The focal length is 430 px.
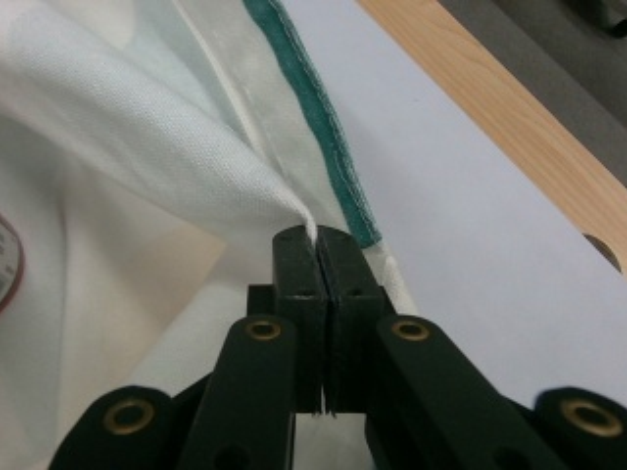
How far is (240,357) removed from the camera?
65 mm

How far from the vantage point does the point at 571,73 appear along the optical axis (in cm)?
129.3

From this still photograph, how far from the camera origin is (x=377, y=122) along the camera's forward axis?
28.0 cm

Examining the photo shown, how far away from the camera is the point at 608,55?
137.0cm

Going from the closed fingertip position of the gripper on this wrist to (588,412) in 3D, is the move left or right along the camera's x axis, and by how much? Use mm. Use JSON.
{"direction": "right", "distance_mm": 40}

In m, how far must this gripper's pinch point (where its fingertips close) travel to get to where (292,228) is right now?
0.015

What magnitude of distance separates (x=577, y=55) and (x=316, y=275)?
61.26 inches

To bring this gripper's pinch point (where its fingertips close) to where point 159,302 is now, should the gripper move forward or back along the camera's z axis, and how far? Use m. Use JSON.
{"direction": "forward", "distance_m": 0.085}

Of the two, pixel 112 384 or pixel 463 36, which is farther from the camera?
pixel 463 36

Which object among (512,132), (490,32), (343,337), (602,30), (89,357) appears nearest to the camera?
(343,337)

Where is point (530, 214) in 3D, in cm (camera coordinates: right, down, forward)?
(14.1, -1.3, 29.2)

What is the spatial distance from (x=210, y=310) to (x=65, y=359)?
0.067 m

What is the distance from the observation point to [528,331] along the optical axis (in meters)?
0.262

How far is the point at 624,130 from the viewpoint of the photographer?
50.14 inches

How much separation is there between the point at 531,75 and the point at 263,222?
1.348m

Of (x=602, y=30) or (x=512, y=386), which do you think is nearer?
(x=512, y=386)

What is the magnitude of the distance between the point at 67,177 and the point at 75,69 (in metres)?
0.101

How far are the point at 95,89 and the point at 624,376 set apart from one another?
1.044 ft

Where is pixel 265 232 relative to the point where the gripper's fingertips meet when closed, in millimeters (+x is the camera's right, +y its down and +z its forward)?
(-14, -9, 26)

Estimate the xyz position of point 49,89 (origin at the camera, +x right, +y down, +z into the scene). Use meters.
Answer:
(-0.081, -0.045, 0.123)

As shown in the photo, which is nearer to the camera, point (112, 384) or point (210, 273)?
point (112, 384)

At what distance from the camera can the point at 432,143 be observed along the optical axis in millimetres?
287

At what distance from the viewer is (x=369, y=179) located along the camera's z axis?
0.864 feet

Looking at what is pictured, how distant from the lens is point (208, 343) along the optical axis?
0.640 ft

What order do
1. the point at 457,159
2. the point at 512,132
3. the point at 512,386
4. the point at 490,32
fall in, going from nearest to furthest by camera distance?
the point at 512,386, the point at 457,159, the point at 512,132, the point at 490,32

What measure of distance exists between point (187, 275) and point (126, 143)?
0.091m

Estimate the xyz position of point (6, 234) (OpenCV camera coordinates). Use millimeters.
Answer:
(-131, 0, 170)
